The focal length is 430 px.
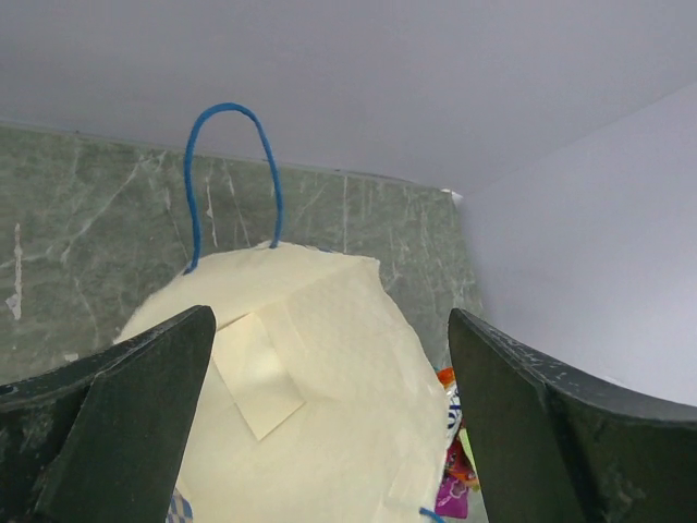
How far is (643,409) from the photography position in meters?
0.062

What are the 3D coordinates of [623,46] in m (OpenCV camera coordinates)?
(0.374, -0.295, 0.570)

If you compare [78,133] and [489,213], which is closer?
[78,133]

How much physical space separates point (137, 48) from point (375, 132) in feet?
1.191

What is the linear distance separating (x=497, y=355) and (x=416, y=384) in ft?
1.041

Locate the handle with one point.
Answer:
(234, 109)

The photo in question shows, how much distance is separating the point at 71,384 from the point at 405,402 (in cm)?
37.0

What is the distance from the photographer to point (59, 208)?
48.6 centimetres

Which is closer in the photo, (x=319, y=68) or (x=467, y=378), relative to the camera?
(x=467, y=378)

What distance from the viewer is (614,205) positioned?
2.578ft

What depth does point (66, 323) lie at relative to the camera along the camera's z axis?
0.458 meters

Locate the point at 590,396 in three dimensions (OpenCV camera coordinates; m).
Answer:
(0.041, 0.022, 0.072)

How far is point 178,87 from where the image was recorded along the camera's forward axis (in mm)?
488

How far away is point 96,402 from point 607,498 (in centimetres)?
8.9

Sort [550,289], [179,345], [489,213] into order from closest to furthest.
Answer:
[179,345] < [550,289] < [489,213]

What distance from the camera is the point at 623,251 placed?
77.6cm

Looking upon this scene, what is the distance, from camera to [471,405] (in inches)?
4.73

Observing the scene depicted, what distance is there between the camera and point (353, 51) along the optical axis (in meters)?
0.488
